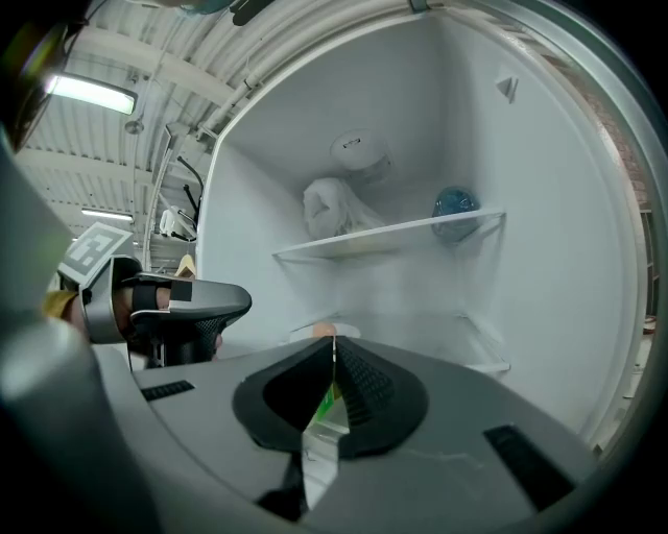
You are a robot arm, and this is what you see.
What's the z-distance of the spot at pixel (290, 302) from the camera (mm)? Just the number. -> 369
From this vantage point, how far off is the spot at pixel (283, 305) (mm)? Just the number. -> 348
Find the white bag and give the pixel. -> (334, 208)
